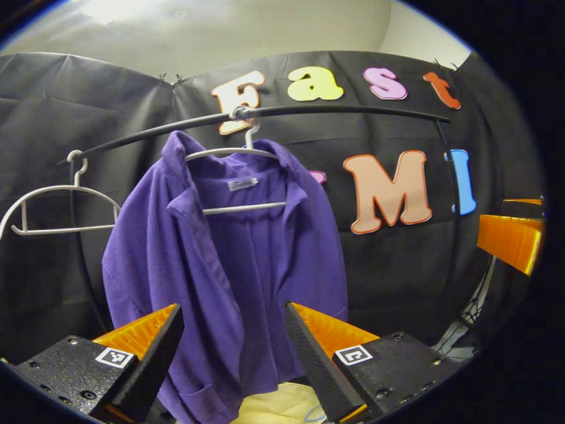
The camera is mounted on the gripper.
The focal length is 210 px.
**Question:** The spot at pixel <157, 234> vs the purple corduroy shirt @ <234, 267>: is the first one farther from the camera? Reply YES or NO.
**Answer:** NO

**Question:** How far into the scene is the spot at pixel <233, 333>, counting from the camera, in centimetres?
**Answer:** 21.8 centimetres

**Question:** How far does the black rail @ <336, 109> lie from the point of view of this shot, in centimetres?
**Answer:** 31.3 centimetres

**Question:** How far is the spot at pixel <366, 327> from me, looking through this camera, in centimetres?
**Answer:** 68.7 centimetres

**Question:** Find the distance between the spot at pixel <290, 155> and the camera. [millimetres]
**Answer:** 326 millimetres

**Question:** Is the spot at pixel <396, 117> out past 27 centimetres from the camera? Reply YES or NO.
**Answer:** YES

